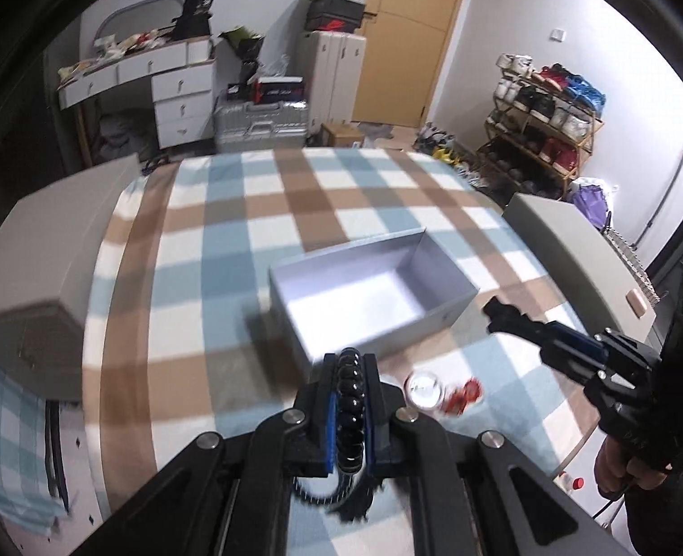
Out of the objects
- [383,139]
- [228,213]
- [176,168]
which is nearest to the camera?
[228,213]

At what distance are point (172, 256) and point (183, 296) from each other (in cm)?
7.1

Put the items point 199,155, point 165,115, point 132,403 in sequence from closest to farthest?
point 132,403, point 165,115, point 199,155

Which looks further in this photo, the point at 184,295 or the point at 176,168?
the point at 176,168

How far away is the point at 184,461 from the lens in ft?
0.17

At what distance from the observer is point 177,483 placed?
47 mm

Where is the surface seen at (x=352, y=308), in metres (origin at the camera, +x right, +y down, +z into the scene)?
(0.012, 0.032, 0.291)

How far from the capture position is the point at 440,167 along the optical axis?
60.0 centimetres

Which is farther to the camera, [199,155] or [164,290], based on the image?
[199,155]

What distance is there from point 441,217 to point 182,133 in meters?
1.52

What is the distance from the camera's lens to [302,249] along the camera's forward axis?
1.114 feet

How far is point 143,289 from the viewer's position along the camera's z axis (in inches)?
10.35

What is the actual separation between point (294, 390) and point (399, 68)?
237.6cm

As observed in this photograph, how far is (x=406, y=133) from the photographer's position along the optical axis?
204.7cm

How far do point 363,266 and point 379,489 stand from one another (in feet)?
0.72

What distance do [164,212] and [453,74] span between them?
2473 mm

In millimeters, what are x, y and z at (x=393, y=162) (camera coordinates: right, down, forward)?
(110, -252, 561)

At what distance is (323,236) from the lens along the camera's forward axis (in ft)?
1.18

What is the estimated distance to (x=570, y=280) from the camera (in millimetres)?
384

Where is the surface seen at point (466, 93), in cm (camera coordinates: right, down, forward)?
(98.5, -150.4, 169.8)

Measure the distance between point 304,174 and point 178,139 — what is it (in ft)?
4.34

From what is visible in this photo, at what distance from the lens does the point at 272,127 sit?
3.943 feet

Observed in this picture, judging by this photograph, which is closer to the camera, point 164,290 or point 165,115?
point 164,290
